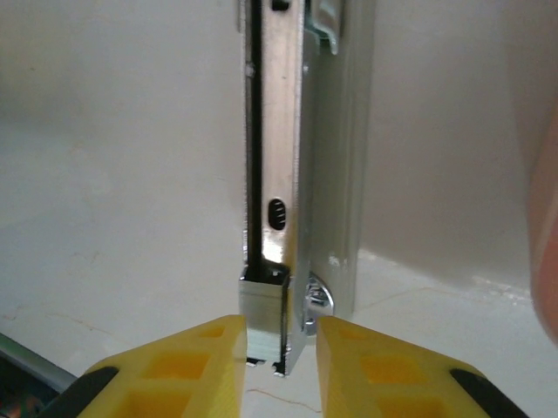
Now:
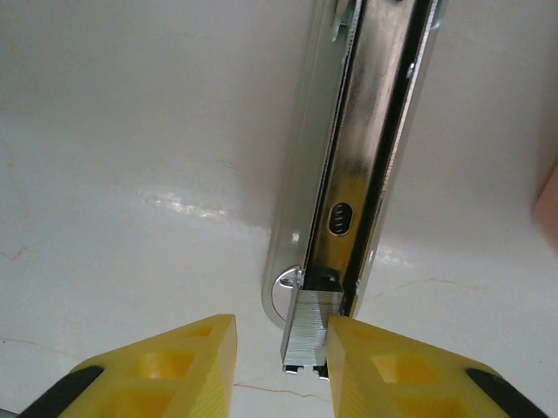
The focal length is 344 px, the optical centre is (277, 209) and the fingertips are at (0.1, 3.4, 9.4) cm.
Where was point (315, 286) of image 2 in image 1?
[258, 278]
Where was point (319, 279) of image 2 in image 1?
[268, 274]
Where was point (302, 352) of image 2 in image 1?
[262, 346]
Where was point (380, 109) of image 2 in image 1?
[289, 108]
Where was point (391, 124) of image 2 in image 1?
[301, 122]
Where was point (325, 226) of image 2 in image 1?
[265, 222]
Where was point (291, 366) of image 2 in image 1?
[252, 359]
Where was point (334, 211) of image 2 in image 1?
[272, 207]
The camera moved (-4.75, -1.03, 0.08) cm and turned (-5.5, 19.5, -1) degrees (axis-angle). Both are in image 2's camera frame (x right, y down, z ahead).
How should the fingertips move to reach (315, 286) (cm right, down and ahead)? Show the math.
In image 1: (258, 278)
Lens distortion: small
Corrected for the turn = (258, 278) rotated by (5.5, -19.5, 1) degrees = (134, 247)
Shift in x = 134 - 315 = -181 px
Pixels from centre = 134 - 277 = -143 px
Depth = (focal length * move right - pixels from centre * move ahead) / shift = (344 * (-4.75) - (-143) * 0.08) / (-181) = (-1634 - (-11.44)) / (-181) = -1622.56 / (-181) = 9.0 cm
Right of the camera = (x - centre x) * depth / focal length = (315 - 277) * 9.0 / 344 = 1.0 cm
Down from the camera = (y - centre y) * depth / focal length = (286 - 209) * 9.0 / 344 = 2.0 cm
From the fingertips = (right, down, depth) - fingertips = (1.0, 2.0, 9.0) - (0.1, 3.4, 9.4) = (0.9, -1.4, -0.4) cm
Between the fingers? maybe
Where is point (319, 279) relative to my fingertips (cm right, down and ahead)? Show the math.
In image 1: (268, 274)
Lens distortion: small
Corrected for the turn = (268, 274) rotated by (5.5, -19.5, 1) degrees = (145, 242)
Shift in x = 145 - 319 = -174 px
Pixels from centre = 145 - 277 = -132 px
Depth = (focal length * move right - pixels from centre * move ahead) / shift = (344 * (-4.75) - (-132) * 0.08) / (-174) = (-1634 - (-10.56)) / (-174) = -1623.44 / (-174) = 9.3 cm
Right of the camera = (x - centre x) * depth / focal length = (319 - 277) * 9.3 / 344 = 1.1 cm
Down from the camera = (y - centre y) * depth / focal length = (279 - 209) * 9.3 / 344 = 1.9 cm
From the fingertips = (right, down, depth) - fingertips = (1.1, 1.9, 9.3) - (0.1, 3.4, 9.4) = (1.0, -1.5, -0.1) cm
Between the fingers? maybe
